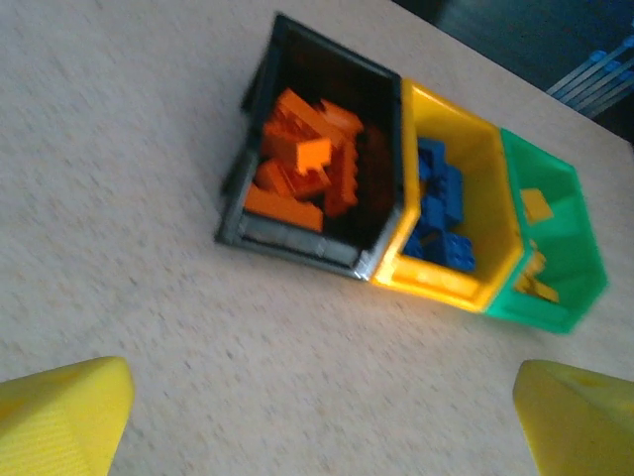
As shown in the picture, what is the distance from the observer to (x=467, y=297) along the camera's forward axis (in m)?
0.332

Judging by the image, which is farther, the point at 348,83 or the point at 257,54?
the point at 257,54

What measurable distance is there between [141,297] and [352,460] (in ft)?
0.603

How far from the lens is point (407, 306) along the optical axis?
34.5 centimetres

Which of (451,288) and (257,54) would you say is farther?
(257,54)

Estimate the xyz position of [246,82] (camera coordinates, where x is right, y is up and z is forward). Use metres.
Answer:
(-0.066, 0.145, 0.360)

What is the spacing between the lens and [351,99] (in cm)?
35.4

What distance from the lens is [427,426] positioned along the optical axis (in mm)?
307

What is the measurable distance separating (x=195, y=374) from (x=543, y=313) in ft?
1.045

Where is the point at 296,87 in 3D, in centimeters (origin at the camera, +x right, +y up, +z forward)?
(-1.8, 13.5, 34.6)

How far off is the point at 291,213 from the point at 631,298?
1.731 feet

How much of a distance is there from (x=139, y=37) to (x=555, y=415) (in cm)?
38.0

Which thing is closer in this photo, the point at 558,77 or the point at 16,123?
the point at 16,123

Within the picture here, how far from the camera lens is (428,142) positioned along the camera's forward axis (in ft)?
1.241

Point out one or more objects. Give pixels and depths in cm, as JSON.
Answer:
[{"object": "yellow bin", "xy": [436, 288], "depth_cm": 32.0}, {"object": "black bin", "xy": [292, 243], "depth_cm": 27.4}, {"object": "green bin", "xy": [540, 312], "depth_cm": 36.5}]

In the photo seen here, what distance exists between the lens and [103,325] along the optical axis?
233 millimetres

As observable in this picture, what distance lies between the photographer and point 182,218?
28.2 centimetres

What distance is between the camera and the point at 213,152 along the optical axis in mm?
316
